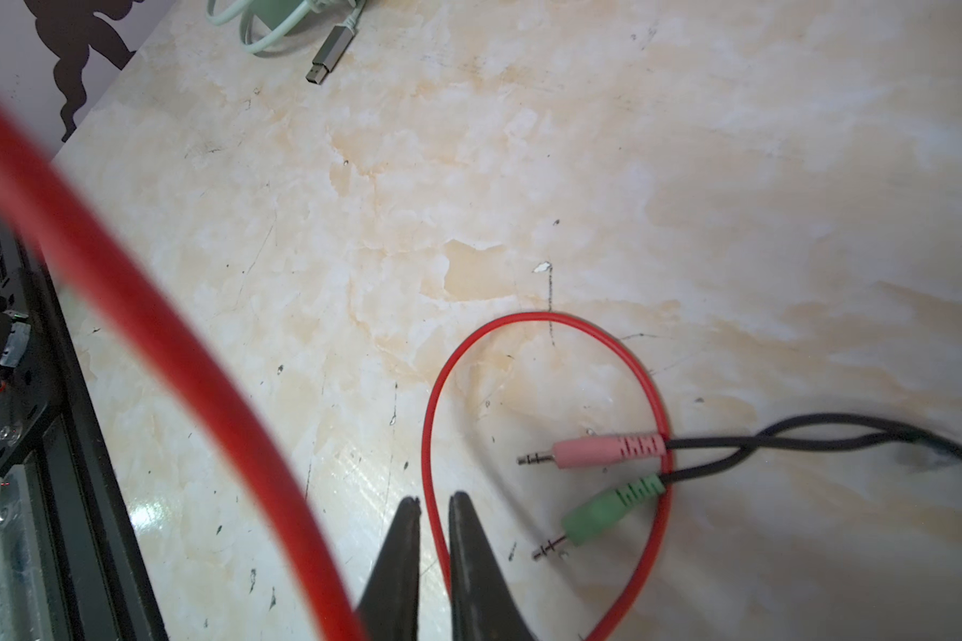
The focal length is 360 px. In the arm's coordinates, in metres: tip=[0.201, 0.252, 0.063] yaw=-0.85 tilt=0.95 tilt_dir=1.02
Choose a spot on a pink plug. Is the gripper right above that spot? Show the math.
Pink plug: at (607, 452)
Going straight down, the gripper lands at: (480, 502)
Error right in the picture ≈ 0.047 m
Error up in the picture ≈ 0.014 m
Picture right, in the arm's axes = (cos(yaw), sin(yaw)) = (cos(-0.85), sin(-0.85)) = (0.660, -0.751)
Picture up, in the arm's axes = (-sin(yaw), cos(yaw)) = (0.751, 0.660)
Move = error right × picture right + error up × picture up = 0.047 × (0.660, -0.751) + 0.014 × (0.751, 0.660) = (0.042, -0.026) m
Goal = tip + move = (0.201, 0.252) + (0.042, -0.026) = (0.243, 0.226) m
Distance to move = √(0.042² + (-0.026)²) = 0.049 m
Lined up (within 0.02 m)? 0.049 ≥ 0.02, so no
